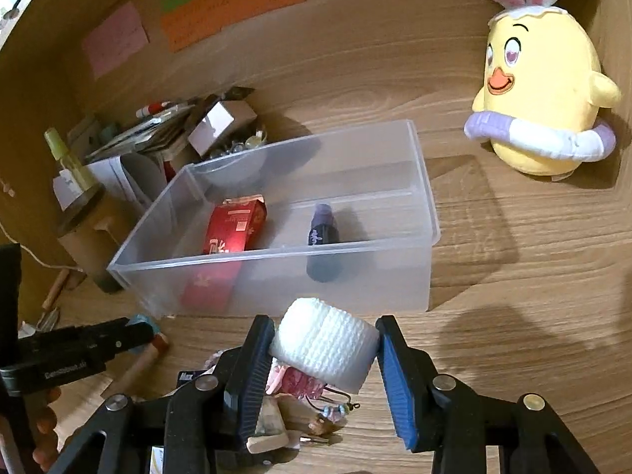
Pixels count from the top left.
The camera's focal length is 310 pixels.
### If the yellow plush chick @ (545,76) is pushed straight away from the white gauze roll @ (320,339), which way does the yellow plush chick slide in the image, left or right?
Right.

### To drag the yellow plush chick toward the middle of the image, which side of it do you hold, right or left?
Left.

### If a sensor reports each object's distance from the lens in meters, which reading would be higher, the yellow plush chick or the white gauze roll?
The yellow plush chick.

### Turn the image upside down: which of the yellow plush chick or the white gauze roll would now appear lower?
The yellow plush chick.

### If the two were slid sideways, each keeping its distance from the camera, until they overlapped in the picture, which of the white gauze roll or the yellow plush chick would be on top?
The white gauze roll.

